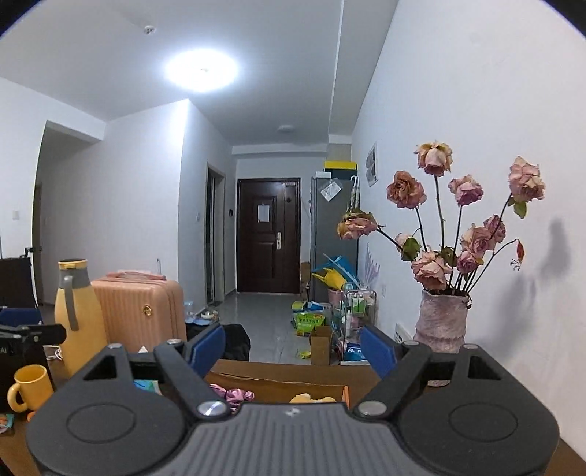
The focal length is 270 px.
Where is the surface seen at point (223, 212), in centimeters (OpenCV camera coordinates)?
(-115.6, -84.2, 432.5)

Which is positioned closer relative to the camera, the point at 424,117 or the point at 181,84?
the point at 424,117

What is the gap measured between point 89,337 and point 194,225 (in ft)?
9.497

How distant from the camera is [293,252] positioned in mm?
4891

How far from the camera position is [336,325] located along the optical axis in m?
2.480

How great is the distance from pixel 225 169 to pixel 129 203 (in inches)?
75.12

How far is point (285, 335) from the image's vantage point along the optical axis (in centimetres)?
298.2

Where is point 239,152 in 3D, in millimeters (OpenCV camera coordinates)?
(-976, -1987, 4518)

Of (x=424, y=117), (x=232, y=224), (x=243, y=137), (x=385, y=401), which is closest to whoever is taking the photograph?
(x=385, y=401)

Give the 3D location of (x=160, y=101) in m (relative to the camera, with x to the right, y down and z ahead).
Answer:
(-1.594, -1.934, 2.528)

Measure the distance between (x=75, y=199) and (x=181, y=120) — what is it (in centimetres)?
185.9

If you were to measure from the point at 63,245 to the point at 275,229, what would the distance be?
360.8 centimetres

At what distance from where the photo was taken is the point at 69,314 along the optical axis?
1.404ft

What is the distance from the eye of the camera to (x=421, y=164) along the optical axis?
1.508 ft

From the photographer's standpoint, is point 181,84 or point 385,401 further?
point 181,84

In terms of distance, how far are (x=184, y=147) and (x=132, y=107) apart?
0.980 meters

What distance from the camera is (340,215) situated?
309.0cm

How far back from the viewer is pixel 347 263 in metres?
2.813

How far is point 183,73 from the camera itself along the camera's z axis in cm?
203.6

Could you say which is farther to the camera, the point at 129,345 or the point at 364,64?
the point at 364,64

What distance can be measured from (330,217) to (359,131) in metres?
1.091

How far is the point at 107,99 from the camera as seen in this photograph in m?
2.162

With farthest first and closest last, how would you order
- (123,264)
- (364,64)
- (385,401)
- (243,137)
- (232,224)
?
(232,224)
(243,137)
(123,264)
(364,64)
(385,401)
